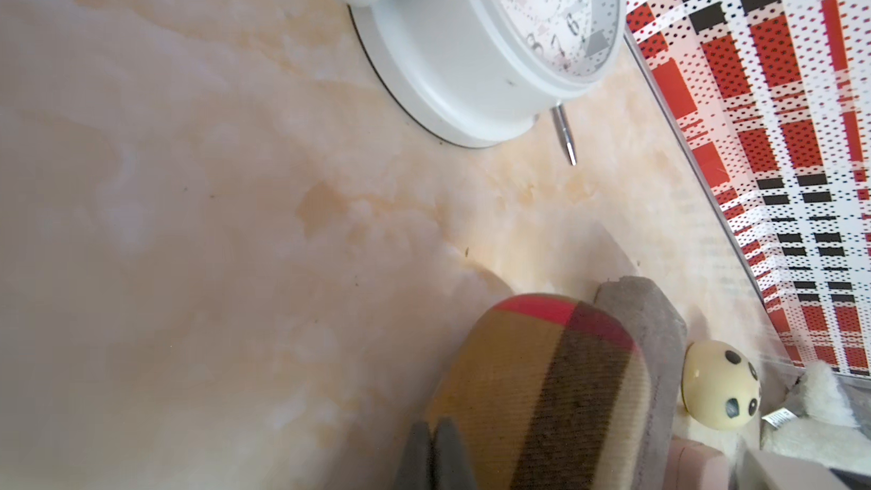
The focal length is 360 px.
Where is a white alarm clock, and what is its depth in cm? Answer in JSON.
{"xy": [487, 7], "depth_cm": 10.7}
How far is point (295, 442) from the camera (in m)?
0.118
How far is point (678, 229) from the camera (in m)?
0.319
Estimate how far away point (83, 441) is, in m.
0.088
